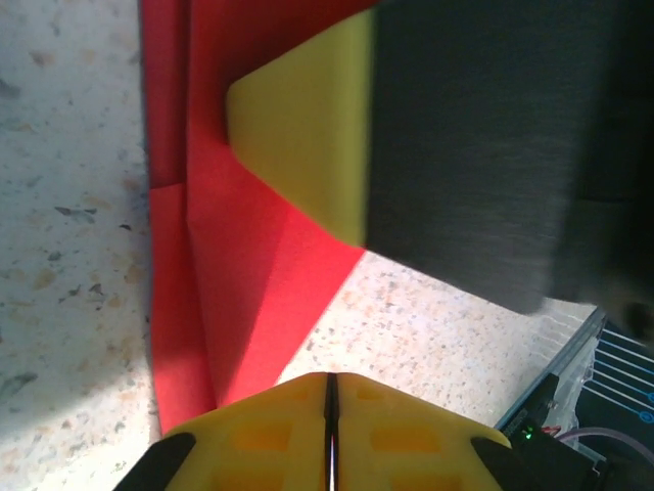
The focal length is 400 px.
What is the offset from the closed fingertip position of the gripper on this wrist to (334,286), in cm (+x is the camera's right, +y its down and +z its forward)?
(0.1, -2.0, 4.0)

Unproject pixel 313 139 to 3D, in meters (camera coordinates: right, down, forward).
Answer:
(-0.002, -0.017, 0.064)

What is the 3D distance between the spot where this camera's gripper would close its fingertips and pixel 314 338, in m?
0.04

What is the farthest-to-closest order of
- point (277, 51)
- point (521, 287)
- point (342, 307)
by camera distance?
point (342, 307), point (277, 51), point (521, 287)

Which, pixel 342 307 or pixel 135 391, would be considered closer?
pixel 135 391

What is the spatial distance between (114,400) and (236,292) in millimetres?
38

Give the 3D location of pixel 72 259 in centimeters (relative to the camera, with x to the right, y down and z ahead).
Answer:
(-5.0, 0.3, 7.7)

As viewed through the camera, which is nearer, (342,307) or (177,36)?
(177,36)

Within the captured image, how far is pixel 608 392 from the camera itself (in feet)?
1.94

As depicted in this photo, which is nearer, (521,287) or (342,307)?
(521,287)

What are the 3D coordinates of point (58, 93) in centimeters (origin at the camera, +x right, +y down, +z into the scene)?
(-4.6, -2.6, 6.7)

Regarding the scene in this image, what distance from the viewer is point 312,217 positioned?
0.230 ft

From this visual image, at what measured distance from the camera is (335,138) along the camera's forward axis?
60 mm

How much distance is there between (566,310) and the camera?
1.289ft

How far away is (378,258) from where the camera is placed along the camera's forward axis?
14.6 centimetres

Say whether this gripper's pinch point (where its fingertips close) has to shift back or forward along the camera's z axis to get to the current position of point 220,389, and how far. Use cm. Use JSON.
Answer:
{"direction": "forward", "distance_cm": 1.9}

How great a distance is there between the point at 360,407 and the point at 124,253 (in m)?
0.06

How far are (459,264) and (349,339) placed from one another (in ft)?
0.31

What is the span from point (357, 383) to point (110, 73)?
0.07 m

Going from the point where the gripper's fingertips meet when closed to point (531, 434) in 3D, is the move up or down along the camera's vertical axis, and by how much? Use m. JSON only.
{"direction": "down", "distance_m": 0.141}

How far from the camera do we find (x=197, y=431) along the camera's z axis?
64 mm

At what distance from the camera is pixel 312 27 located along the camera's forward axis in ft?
0.31

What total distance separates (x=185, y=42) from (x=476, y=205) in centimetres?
6.3

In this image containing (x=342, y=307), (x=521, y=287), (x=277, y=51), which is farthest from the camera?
(x=342, y=307)

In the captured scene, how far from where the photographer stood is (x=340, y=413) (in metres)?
0.07

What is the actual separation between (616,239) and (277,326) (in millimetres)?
88

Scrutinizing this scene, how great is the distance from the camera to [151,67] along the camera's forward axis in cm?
7.5
